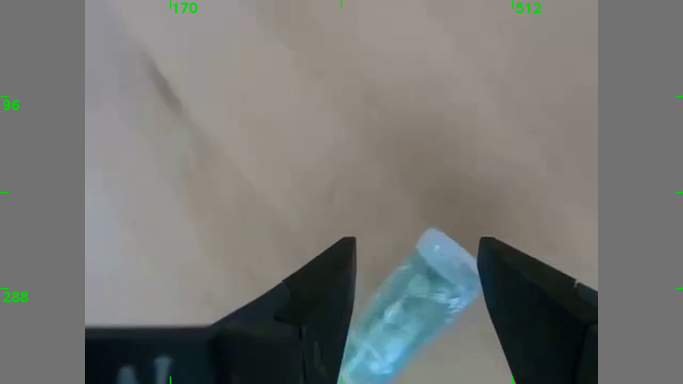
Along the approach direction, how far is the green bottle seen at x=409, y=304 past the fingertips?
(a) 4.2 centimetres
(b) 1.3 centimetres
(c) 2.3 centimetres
(b) 1.3 centimetres
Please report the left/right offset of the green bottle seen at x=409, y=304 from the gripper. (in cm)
Left by 0.5 centimetres.
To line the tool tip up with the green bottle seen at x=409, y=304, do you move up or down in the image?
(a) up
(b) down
(b) down
